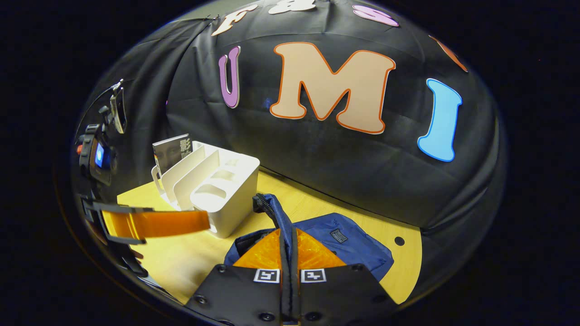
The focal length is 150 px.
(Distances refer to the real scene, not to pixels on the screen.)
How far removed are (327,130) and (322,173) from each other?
0.644ft

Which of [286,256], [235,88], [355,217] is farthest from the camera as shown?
[355,217]

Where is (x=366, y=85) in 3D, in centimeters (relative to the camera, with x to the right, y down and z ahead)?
(21.7, -26.3, 30.9)

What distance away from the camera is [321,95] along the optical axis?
1.243 ft

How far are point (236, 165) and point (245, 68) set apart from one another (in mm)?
394

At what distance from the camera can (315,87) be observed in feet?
1.210

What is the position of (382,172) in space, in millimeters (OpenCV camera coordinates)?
(323, 21, 437)

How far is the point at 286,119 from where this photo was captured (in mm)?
477

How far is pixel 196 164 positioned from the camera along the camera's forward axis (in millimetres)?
456

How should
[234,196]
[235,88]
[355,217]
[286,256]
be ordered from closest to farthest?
[286,256]
[234,196]
[235,88]
[355,217]

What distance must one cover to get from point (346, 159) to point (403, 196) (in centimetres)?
29.7

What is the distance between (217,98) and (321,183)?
0.621 metres

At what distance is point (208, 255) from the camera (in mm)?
277

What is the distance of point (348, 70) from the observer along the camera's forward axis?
0.301 m

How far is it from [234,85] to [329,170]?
0.509 m

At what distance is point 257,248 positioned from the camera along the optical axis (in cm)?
9.8

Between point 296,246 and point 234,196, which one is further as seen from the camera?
point 234,196

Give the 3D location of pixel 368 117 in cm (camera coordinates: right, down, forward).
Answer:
(23.4, -16.8, 36.7)

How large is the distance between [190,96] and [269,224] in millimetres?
813

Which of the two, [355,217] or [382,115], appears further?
[355,217]

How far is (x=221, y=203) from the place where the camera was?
0.961ft

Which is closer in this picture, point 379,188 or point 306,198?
point 379,188

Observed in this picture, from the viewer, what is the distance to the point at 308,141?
500mm
